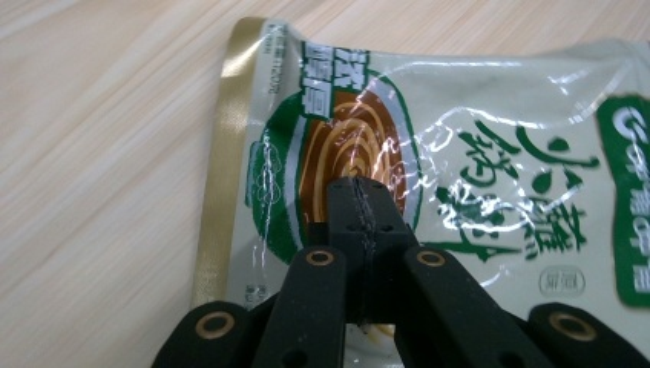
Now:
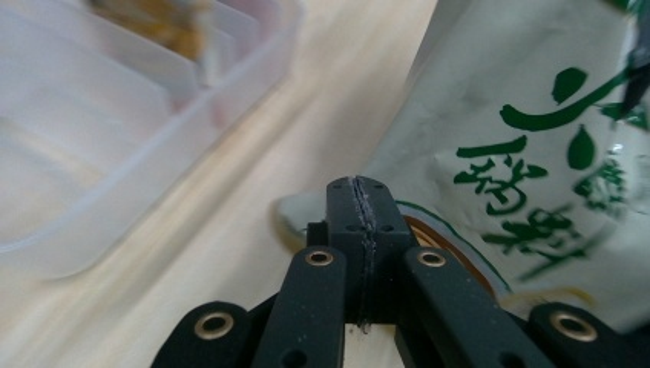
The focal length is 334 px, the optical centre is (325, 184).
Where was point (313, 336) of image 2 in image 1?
on the gripper
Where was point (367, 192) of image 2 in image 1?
on the gripper
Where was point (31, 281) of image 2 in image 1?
out of view
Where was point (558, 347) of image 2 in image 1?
on the gripper
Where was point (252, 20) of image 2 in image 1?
out of view
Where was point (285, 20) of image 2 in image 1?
out of view
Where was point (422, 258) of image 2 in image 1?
on the gripper
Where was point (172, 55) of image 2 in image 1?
out of view
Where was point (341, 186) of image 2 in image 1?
on the gripper
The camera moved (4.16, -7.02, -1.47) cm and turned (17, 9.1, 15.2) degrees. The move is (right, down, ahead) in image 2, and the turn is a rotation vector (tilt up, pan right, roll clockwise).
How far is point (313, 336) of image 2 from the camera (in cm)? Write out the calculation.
In image 1: it moves with the camera, so can't triangulate
Depth by eye ≈ 5.2 cm
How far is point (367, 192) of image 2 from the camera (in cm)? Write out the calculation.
In image 1: it moves with the camera, so can't triangulate
Depth by eye ≈ 10.5 cm
